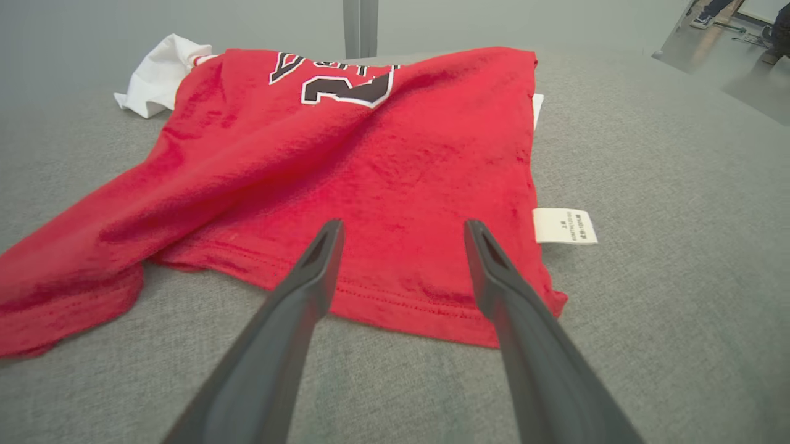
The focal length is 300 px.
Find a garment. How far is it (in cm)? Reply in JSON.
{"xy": [289, 150], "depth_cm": 16.7}
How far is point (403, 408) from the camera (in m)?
0.132
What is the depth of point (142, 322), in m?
0.142
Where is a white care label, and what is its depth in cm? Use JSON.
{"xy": [563, 224], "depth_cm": 17.4}
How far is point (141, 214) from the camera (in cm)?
13.8
